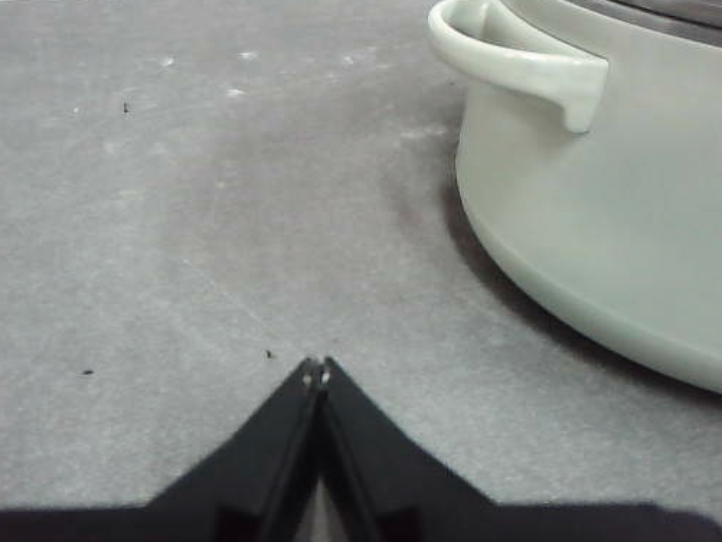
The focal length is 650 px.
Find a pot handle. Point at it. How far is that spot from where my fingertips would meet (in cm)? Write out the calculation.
Where the fingertips would meet: at (317, 379), depth ≈ 13.3 cm
Pot handle: at (545, 67), depth ≈ 19.9 cm
Ahead = object depth - fingertip depth = 19.9 - 13.3 = 6.6 cm
Right of the fingertips ≈ 6.9 cm
Down from the fingertips ≈ -8.1 cm
Total distance = sqrt(ahead^2 + right^2 + down^2) = sqrt(6.6^2 + 6.9^2 + (-8.1)^2) = 12.5 cm
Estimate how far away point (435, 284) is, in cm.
30.4
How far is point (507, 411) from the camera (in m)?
0.246
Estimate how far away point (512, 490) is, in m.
0.220
